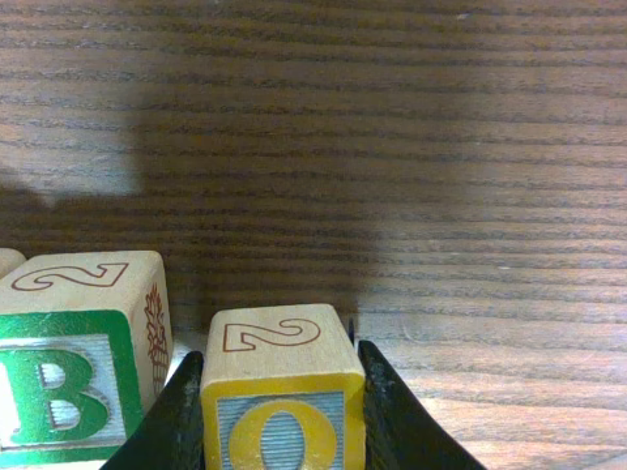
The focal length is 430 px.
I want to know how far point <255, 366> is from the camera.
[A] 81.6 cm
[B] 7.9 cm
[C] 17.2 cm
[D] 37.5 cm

B

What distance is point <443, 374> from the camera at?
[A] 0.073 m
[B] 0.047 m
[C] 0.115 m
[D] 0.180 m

C

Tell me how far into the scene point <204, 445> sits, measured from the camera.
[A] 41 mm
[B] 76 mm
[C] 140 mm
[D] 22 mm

B

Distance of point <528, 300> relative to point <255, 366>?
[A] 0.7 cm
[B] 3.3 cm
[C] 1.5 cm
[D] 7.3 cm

D

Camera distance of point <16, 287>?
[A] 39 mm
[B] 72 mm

B

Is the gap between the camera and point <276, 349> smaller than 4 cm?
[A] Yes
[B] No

B

